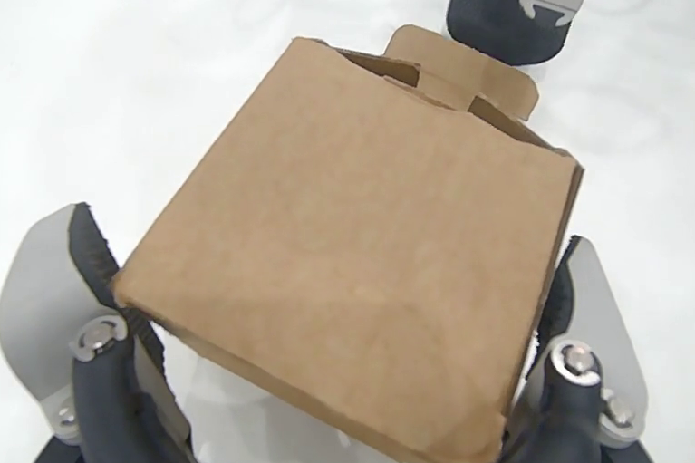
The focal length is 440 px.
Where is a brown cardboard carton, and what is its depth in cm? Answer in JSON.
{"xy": [352, 253], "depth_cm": 9.1}
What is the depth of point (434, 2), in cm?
24.5
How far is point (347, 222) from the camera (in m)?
0.09
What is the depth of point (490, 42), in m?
0.21
